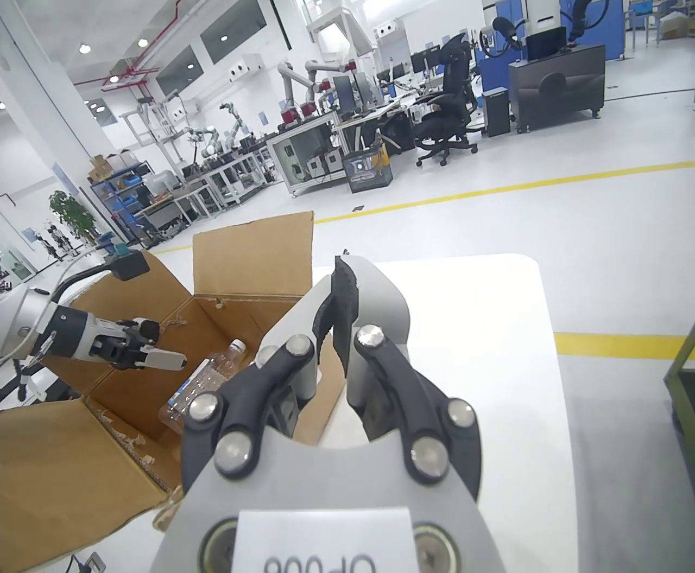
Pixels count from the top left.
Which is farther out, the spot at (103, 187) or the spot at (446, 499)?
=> the spot at (103, 187)
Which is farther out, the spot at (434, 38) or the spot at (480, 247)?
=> the spot at (434, 38)
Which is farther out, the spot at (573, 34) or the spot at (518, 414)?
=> the spot at (573, 34)
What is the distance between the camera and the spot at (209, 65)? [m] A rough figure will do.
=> 5.6 m
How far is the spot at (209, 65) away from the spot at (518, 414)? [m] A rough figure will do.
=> 7.9 m
